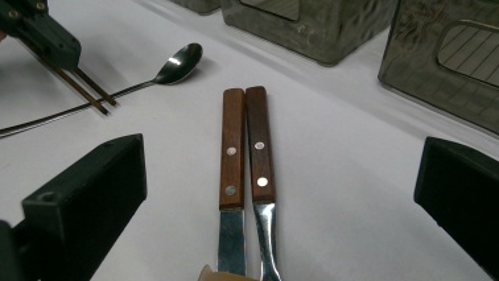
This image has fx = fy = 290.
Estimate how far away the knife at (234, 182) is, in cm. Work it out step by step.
True size ≈ 1.2 cm
Endpoints: (221, 182), (242, 182)
Size in pixels = 242 − 221 = 21 px
Depth = focal length × true size / size in pixels = 290 × 1.2 / 21 = 16.6 cm
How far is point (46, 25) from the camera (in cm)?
21.4
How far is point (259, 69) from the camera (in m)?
0.254
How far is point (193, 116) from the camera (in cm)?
21.9
